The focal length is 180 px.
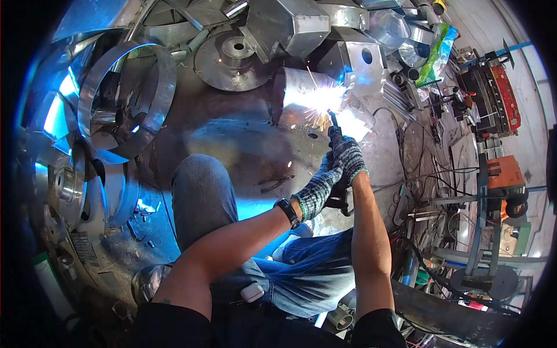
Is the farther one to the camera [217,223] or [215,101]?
[215,101]

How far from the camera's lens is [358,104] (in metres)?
0.578

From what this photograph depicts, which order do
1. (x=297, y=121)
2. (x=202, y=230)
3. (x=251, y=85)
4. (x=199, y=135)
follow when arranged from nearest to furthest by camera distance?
(x=202, y=230), (x=297, y=121), (x=199, y=135), (x=251, y=85)

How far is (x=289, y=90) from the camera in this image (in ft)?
1.670

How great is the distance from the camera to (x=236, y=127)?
75.6cm

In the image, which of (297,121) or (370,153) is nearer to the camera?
(297,121)

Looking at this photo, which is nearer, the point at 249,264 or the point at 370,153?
the point at 249,264

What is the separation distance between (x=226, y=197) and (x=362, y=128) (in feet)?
1.611

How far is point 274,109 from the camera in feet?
2.370

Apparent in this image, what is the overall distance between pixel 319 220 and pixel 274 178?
0.321 m

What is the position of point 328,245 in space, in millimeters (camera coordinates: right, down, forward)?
(119, 230, 495)

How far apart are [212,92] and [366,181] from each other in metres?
0.759

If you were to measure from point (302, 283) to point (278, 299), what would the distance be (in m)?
0.084

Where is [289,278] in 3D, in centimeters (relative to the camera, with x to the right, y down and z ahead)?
(-0.1, 31.5, 44.5)

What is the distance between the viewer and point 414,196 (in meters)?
1.207

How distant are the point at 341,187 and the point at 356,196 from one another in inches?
2.88

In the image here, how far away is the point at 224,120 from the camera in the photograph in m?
0.739

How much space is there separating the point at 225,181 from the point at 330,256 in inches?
13.70

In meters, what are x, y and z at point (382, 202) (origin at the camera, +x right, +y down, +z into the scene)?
(0.615, 0.222, 1.053)

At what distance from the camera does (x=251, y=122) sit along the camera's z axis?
0.780 meters

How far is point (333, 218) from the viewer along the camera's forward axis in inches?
35.43

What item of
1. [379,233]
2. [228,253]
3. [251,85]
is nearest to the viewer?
[228,253]

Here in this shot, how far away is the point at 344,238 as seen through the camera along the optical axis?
46.5cm
